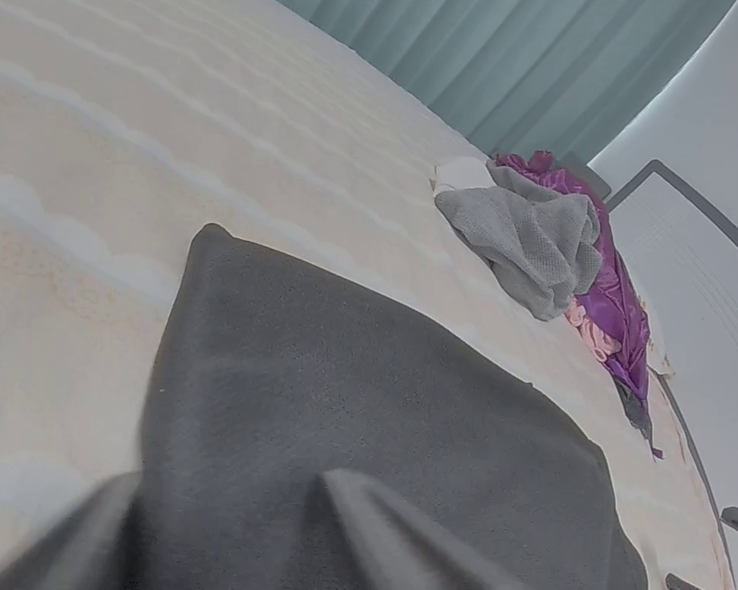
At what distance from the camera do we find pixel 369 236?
0.253 meters

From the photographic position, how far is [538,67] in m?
1.417

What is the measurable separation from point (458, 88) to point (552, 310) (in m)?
1.324

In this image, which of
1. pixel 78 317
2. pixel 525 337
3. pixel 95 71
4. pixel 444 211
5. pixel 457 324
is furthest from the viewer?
pixel 444 211

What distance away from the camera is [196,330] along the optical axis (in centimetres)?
11.7

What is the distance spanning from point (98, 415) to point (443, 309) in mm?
217

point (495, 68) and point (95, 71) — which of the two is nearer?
point (95, 71)

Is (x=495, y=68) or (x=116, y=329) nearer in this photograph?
(x=116, y=329)

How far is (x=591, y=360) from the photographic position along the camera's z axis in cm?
53.1

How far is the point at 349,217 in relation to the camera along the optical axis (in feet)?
0.827

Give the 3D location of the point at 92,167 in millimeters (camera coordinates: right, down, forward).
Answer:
(-105, -51, 124)

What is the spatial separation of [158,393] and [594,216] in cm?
49.7

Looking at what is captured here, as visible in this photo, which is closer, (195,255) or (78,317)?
(78,317)

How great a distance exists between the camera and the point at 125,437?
82 mm

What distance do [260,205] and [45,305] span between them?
122 millimetres

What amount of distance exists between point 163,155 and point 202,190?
27 millimetres

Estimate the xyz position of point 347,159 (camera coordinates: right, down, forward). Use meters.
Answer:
(-0.015, -0.112, 0.321)

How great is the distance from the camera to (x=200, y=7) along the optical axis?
0.392m

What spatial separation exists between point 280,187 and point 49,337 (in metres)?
0.156

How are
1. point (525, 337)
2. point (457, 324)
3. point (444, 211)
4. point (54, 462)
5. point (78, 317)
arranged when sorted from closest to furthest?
point (54, 462) < point (78, 317) < point (457, 324) < point (525, 337) < point (444, 211)

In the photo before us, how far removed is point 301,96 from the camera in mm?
367

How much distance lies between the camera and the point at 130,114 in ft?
0.529

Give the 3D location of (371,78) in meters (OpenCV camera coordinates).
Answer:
(0.028, -0.479, 0.830)
